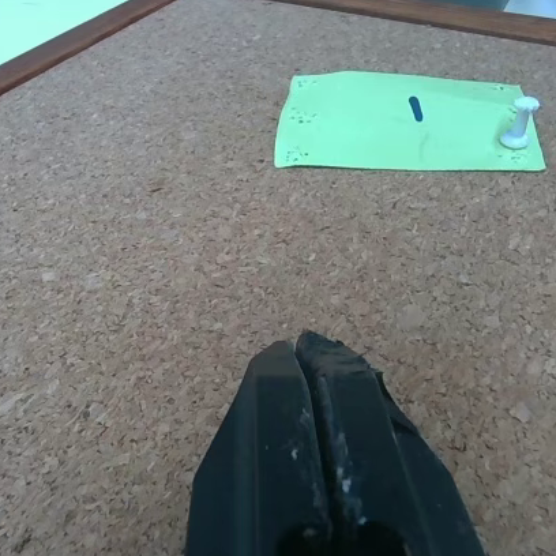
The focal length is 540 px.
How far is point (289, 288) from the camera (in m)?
0.12
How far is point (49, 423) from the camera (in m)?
0.10
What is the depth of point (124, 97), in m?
0.19
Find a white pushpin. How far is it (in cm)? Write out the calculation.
Position in the image: (518, 121)
Opposite edges: (511, 147), (528, 97)
Apparent size = √((528 − 511)² + (147 − 97)²) = 53 px
Physical size ≈ 1.4 cm
Depth = focal length × physical size / apparent size = 540 × 1.4 / 53 = 14.3 cm
